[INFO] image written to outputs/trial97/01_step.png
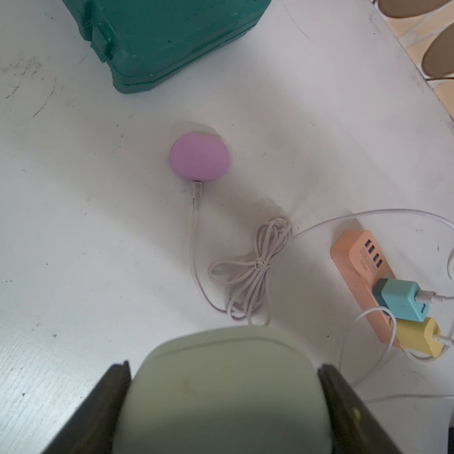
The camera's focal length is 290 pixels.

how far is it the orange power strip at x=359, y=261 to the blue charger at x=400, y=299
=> Around 6cm.
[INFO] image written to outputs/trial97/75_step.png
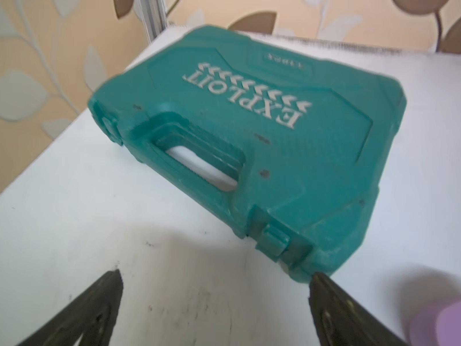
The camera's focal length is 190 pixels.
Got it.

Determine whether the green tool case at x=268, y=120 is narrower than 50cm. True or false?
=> True.
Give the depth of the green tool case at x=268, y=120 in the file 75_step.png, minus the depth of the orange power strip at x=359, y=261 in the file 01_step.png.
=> -21cm.
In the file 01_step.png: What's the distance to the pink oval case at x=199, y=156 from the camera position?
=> Around 28cm.
